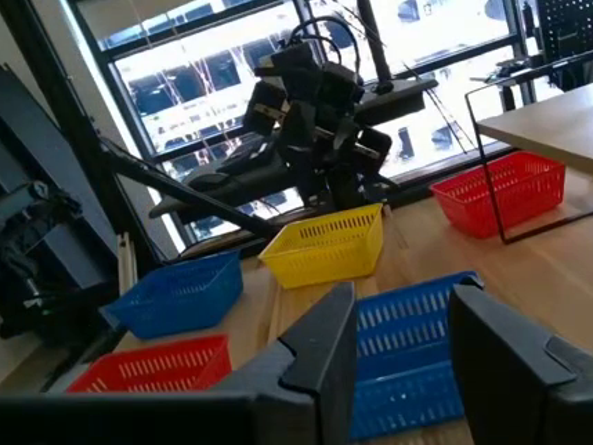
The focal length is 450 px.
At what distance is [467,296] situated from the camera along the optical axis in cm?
9.0

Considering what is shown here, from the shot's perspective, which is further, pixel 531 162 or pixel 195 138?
pixel 195 138

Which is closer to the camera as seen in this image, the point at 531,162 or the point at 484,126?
the point at 484,126

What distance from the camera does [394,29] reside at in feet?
10.767

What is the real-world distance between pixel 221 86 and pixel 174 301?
3174 millimetres

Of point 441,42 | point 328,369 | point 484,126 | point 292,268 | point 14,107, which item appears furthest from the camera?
point 441,42

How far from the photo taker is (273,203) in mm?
1157

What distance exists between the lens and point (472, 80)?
307.1 cm

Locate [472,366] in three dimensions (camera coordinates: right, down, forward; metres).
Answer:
(0.034, 0.028, 0.083)

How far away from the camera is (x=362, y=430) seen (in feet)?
1.024

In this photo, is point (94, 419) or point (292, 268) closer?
point (94, 419)

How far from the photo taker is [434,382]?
0.952ft

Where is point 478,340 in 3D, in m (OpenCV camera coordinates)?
(0.034, 0.022, 0.080)

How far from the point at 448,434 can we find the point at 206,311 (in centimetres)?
36.1

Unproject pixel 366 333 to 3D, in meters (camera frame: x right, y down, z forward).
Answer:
(0.064, 0.099, 0.397)

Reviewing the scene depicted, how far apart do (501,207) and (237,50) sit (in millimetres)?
3248

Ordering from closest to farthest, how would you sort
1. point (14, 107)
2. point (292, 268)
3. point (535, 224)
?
point (535, 224), point (292, 268), point (14, 107)

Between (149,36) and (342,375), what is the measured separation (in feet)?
12.459

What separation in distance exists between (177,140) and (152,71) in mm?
528

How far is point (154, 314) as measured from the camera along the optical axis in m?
0.602

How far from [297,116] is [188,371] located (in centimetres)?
32.0

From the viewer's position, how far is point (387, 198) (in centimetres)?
76.3

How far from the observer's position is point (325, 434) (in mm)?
62
